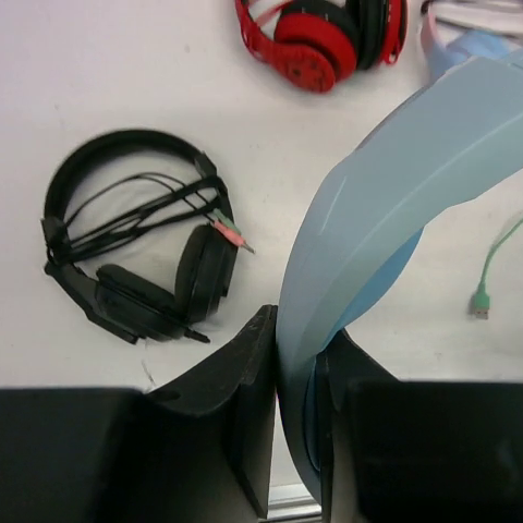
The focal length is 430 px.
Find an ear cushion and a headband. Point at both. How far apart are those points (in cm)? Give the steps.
Ear cushion: pixel (112, 277), depth ~ 34.8 cm
Headband: pixel (352, 250), depth ~ 8.7 cm
Gap in the image plane ~ 17.3 cm
Depth gap = 34.8 - 8.7 = 26.1 cm
Total distance = sqrt(gap in the image plane**2 + depth gap**2) = sqrt(17.3**2 + 26.1**2) = 31.3 cm
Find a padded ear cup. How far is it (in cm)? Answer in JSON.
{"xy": [318, 24], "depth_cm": 37.8}
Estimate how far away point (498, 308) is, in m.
0.472
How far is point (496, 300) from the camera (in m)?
0.472
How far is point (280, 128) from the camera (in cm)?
44.9
